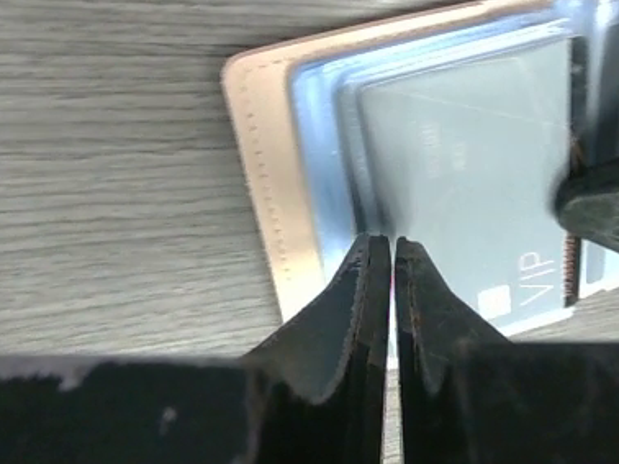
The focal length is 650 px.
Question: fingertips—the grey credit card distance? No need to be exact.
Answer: around 1 inch

